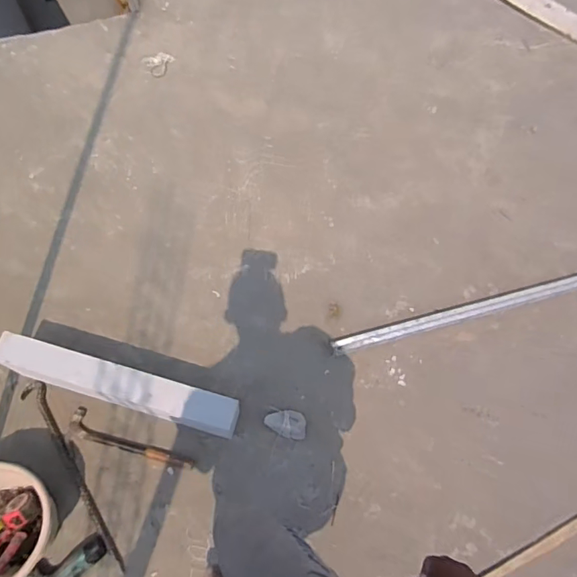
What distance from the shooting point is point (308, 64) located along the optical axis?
73.08 inches

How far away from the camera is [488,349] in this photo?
4.805 feet

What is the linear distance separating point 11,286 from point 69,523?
70.2cm

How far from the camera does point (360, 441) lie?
132.2cm

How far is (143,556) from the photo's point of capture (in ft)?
3.808

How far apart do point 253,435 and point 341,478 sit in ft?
0.848

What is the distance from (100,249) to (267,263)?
53.1 cm

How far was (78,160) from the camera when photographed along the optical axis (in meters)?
1.596

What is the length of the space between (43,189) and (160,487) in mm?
1019

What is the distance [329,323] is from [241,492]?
53.2cm

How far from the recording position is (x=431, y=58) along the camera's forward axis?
76.49 inches

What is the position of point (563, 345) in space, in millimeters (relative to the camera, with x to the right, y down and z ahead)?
(822, 172, 1508)

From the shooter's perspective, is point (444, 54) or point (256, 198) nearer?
point (256, 198)

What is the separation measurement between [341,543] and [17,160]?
60.25 inches

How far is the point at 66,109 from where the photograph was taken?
1668 mm

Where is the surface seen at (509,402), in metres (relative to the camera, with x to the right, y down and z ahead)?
(0.619, 0.324, 1.403)

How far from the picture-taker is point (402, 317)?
4.822ft

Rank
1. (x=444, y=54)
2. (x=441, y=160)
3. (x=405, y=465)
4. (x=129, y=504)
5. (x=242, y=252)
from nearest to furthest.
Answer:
(x=129, y=504) → (x=405, y=465) → (x=242, y=252) → (x=441, y=160) → (x=444, y=54)

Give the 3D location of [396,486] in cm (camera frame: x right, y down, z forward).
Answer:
(28.3, 52.4, 128.9)

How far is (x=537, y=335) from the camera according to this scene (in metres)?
1.505

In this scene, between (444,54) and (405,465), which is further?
(444,54)

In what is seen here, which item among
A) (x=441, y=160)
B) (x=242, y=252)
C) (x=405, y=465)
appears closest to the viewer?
(x=405, y=465)
